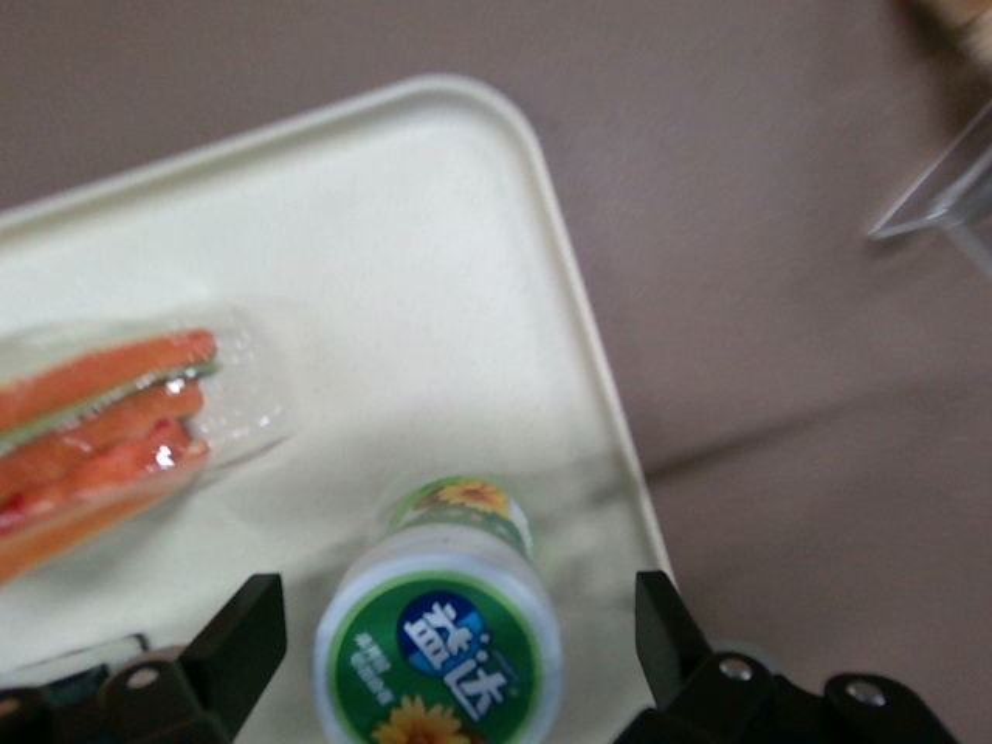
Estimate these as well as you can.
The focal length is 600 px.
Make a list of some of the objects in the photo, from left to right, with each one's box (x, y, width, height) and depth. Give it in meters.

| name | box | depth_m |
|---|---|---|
| white tray | [0, 76, 668, 668] | 0.206 |
| plastic wrapped sandwich | [0, 308, 287, 273] | 0.166 |
| clear plastic container | [870, 102, 122, 175] | 0.200 |

